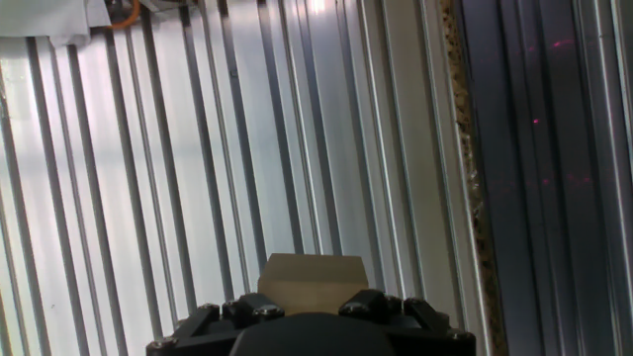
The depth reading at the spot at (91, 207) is 46.3 cm.
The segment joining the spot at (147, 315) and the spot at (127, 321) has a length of 2.3 cm.
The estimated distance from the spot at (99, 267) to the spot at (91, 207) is 6.3 cm.
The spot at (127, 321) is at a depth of 46.9 cm.
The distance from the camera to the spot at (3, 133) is 45.7 cm.
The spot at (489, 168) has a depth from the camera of 46.8 cm.
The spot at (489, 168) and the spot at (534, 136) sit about 5.7 cm from each other.
